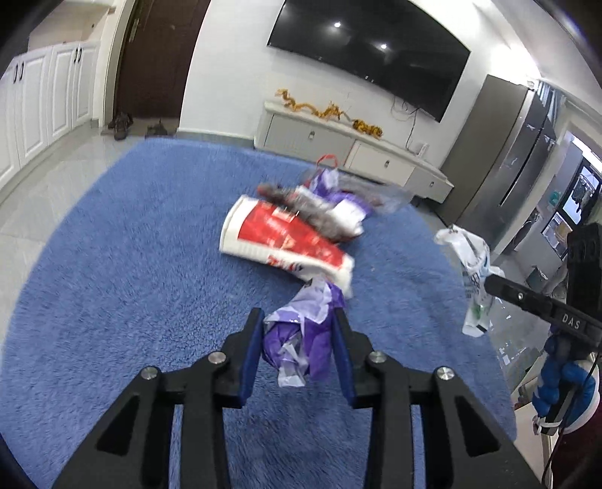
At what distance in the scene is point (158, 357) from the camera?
132mm

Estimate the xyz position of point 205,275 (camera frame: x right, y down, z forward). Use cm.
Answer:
(-8.3, 2.0, 19.8)

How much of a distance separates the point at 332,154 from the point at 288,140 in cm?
33.0

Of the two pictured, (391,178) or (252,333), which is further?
(391,178)

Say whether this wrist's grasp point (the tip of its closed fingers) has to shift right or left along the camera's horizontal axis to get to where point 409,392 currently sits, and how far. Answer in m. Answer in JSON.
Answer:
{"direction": "right", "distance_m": 0.040}

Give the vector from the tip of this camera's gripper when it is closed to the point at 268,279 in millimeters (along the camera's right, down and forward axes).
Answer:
(-27, -10, 89)

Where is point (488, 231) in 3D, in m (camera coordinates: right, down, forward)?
(2.154, -0.254, 1.927)

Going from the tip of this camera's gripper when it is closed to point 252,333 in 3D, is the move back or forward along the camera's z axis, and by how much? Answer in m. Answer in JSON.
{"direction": "back", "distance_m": 0.036}

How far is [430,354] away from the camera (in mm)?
210

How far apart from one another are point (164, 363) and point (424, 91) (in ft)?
7.270

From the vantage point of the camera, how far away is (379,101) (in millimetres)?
1479

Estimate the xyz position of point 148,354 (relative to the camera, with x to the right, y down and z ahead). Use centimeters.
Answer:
(-10.7, 7.3, 13.0)

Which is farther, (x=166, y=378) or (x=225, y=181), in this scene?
(x=225, y=181)

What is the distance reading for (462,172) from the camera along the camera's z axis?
1730 millimetres

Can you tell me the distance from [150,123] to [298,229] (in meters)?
2.360

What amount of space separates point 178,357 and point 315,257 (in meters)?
0.142

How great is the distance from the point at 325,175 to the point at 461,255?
21.6 cm

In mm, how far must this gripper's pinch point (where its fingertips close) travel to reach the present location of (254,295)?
80

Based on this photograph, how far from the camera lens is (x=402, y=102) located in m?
1.491

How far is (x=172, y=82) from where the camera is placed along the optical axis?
153.2 centimetres

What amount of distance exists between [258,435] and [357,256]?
23.3cm

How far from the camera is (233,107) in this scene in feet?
4.588

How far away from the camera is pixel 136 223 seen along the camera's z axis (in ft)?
0.680

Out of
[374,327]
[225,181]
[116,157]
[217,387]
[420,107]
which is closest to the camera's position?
[217,387]

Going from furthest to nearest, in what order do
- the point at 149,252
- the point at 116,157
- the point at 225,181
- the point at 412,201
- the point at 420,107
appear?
the point at 412,201 > the point at 420,107 > the point at 116,157 > the point at 225,181 > the point at 149,252

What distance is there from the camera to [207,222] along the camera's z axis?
0.246 m

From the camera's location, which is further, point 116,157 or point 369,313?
point 116,157
